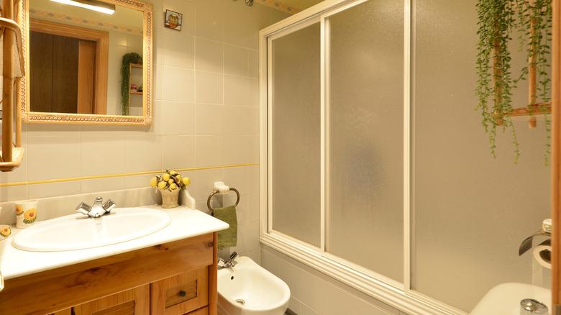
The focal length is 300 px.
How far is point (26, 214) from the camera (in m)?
1.299
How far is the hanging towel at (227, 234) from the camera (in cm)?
194.4
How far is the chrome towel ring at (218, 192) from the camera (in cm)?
192.7
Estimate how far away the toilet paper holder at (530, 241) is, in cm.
81.7
